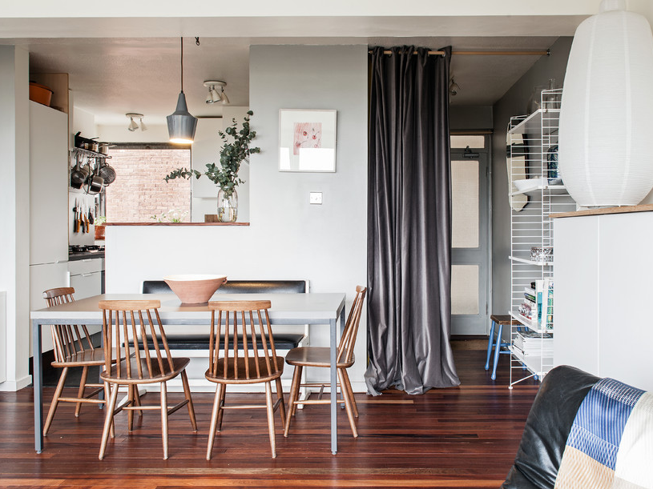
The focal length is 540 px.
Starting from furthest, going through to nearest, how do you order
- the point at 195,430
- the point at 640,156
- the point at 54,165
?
the point at 54,165 > the point at 195,430 > the point at 640,156

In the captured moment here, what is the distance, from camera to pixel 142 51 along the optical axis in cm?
441

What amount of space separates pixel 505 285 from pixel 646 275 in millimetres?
3671

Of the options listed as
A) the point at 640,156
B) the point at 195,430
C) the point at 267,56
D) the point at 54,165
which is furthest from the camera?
the point at 54,165

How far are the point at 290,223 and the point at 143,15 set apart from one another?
1.68 meters

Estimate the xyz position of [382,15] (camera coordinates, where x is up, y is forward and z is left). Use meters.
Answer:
(1.26, 2.96, -0.31)

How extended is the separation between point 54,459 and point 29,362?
6.79ft

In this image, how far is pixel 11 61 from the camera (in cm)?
407

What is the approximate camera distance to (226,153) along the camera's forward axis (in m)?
3.92

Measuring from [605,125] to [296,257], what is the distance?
90.5 inches

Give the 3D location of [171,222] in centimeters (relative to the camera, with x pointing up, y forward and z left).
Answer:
(17, 407, 117)

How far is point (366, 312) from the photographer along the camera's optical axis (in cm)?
398

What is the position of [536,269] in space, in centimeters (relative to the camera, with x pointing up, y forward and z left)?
(-21, 453, -177)

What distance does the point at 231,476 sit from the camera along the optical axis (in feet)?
8.24

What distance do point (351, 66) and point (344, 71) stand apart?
0.06m

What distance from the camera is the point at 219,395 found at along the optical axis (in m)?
2.86

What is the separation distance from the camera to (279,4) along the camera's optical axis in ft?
9.73

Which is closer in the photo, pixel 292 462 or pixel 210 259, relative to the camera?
pixel 292 462

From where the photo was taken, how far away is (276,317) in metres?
2.81

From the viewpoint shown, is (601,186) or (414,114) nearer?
(601,186)

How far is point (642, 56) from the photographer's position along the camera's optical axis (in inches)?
90.6

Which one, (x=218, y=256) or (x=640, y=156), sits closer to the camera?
(x=640, y=156)

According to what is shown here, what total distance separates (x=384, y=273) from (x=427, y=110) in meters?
1.28
